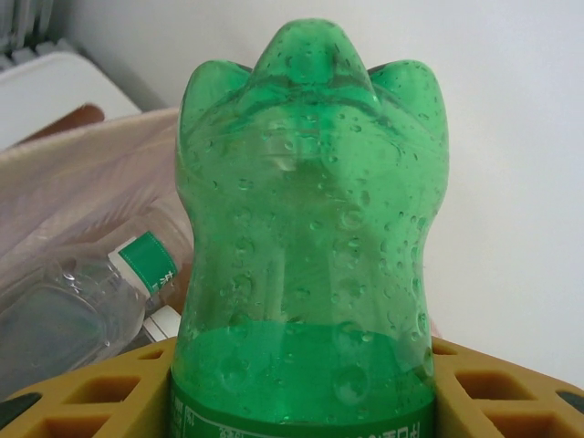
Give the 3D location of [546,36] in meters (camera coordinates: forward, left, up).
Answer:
(0.261, -0.189, 0.134)

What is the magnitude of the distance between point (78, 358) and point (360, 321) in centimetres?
15.2

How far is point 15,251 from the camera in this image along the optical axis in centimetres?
14.5

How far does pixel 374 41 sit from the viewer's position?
1.036 ft

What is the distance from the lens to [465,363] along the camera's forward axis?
0.07m

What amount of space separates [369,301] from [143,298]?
6.21 inches

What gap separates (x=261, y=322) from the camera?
6.1 cm

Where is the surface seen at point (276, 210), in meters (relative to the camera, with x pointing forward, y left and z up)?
(0.063, 0.002, 0.002)

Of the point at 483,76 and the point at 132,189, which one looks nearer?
the point at 132,189

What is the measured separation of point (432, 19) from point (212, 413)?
325mm

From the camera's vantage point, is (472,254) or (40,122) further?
(472,254)

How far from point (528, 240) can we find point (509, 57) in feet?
0.58

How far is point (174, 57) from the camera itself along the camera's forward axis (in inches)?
16.63

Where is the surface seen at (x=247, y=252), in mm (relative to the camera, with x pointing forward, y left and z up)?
(64, 7, -6)

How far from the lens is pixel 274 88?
6.7 centimetres

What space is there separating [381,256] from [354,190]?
0.52 inches

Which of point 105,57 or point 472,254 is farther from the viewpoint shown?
point 105,57

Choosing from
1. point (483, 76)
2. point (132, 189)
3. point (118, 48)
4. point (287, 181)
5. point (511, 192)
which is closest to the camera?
point (287, 181)

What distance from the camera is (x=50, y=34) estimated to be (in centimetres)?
48.4

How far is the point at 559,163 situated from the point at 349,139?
323 mm

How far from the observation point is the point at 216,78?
7.6 centimetres

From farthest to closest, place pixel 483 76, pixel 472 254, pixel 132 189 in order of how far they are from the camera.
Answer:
pixel 472 254 > pixel 483 76 > pixel 132 189

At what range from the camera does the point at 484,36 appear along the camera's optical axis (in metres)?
0.28
